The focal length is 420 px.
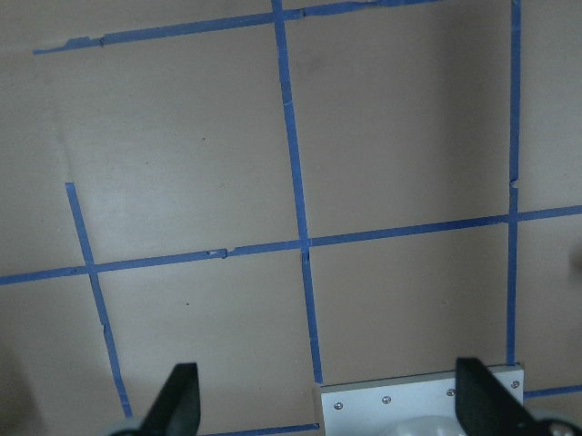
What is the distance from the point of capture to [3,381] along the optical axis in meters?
0.523

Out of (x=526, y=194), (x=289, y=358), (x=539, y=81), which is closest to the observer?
(x=539, y=81)

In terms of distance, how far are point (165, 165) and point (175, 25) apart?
141 millimetres

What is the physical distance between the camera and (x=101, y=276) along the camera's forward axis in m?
0.489

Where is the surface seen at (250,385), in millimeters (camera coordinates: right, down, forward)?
(-53, 210, 531)

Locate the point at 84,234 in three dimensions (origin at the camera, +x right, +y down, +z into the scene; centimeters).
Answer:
(-23.5, 1.9, 47.5)

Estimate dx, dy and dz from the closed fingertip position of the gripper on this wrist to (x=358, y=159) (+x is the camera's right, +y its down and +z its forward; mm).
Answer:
(60, -121, 299)

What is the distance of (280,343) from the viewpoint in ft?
1.692

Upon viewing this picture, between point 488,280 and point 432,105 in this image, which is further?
point 488,280

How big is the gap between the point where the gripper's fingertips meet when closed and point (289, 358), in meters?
0.380

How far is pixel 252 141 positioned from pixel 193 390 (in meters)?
0.343

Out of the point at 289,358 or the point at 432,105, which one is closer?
the point at 432,105

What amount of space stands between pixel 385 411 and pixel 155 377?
29.0 centimetres

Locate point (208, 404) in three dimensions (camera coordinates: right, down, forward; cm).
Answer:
(-10.7, 23.7, 53.7)

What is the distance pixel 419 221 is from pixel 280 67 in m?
0.226

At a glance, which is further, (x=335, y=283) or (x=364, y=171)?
(x=335, y=283)

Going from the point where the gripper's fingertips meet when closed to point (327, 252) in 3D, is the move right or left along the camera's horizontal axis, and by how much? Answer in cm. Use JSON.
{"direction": "right", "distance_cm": 2.8}

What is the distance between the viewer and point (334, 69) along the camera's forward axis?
435mm

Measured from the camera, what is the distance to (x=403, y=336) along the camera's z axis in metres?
0.517

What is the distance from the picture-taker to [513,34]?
429 mm

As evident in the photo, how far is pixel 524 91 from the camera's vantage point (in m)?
0.444

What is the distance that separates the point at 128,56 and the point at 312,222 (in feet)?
0.844

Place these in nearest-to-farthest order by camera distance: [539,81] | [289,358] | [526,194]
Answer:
[539,81] → [526,194] → [289,358]

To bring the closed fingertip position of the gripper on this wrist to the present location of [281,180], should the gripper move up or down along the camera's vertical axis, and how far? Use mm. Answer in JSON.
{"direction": "up", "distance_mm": 99}

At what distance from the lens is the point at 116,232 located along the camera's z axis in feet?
1.561

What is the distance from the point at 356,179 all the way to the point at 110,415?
0.429 m

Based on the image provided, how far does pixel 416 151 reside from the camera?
0.458 metres
